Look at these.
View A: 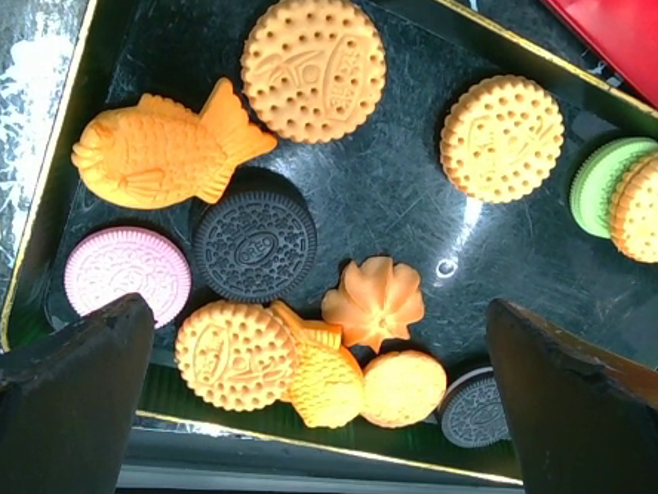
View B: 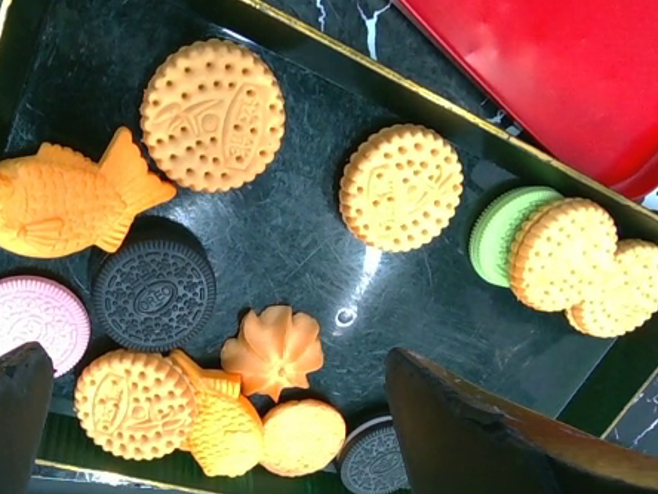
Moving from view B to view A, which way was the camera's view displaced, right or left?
left
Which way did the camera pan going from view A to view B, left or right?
right
